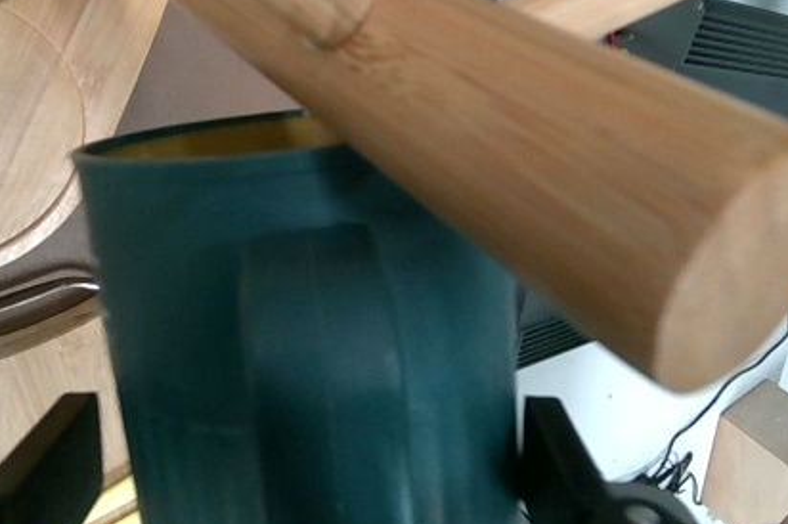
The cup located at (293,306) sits 3 inches from the gripper's fingertips.
